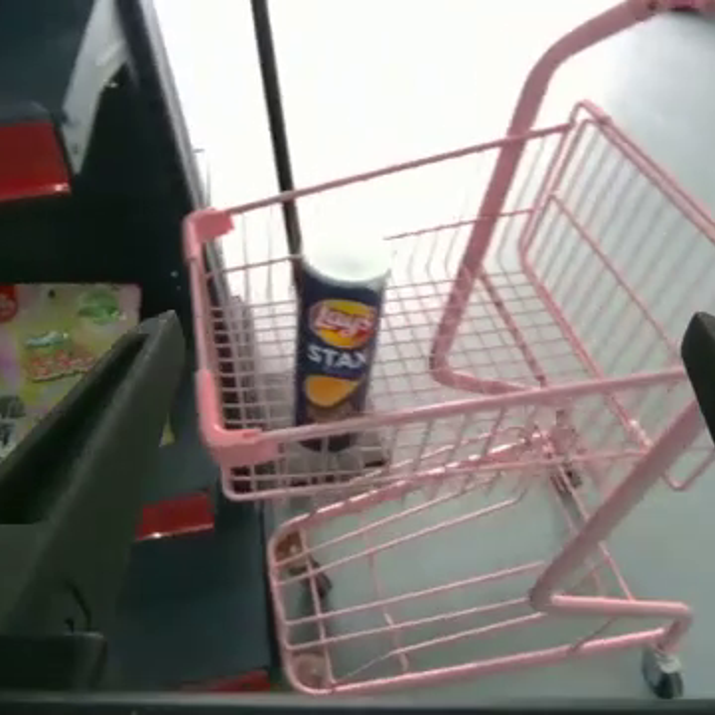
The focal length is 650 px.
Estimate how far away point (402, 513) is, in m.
1.213
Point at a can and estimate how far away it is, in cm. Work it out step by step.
Pixel: (344, 265)
Edges: (299, 330), (379, 332)
Size in pixels = sqrt((379 - 299)^2 + (332 - 330)^2) = 80 px
Real size: about 6.2 cm
Distance = focal length * real size / size in pixels = 650 * 6.2 / 80 = 50.4 cm
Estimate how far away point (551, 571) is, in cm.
68.8
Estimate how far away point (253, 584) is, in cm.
101.6
